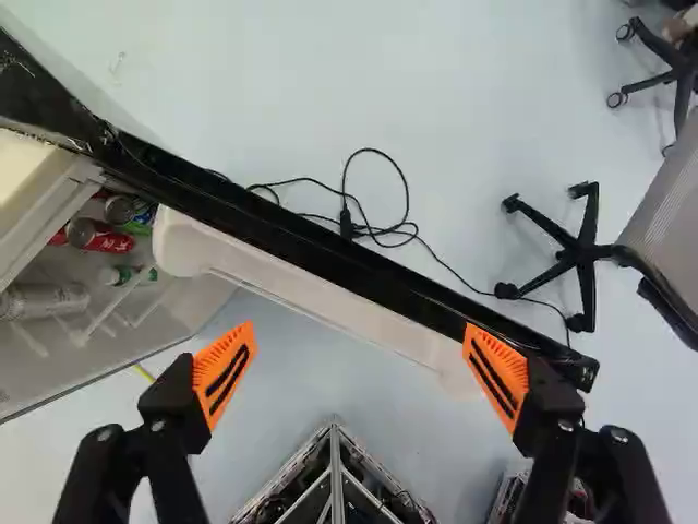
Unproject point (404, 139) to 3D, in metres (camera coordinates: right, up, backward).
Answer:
(0.185, 0.555, -1.072)

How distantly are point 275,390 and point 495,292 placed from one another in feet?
3.16

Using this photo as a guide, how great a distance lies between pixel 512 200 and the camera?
3.506 feet

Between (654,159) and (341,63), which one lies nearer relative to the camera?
(341,63)

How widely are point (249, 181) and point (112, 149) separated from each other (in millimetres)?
872

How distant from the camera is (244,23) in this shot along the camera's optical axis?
1.00 m

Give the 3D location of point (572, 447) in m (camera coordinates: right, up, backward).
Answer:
(0.080, -0.065, -0.095)

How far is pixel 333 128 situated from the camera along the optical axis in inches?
40.76

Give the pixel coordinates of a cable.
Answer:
(376, 231)

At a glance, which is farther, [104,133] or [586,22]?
[586,22]

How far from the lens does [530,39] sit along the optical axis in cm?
116.3

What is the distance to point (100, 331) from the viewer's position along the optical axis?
60.5 centimetres

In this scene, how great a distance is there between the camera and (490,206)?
1117mm

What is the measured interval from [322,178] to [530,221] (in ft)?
3.02

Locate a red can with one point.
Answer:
[105, 236]

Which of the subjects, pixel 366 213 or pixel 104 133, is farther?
pixel 366 213

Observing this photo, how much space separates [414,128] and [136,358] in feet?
4.00

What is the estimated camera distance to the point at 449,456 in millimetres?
1054

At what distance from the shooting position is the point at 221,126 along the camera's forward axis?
983 millimetres

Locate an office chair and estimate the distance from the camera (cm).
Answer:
(584, 257), 97.0 cm
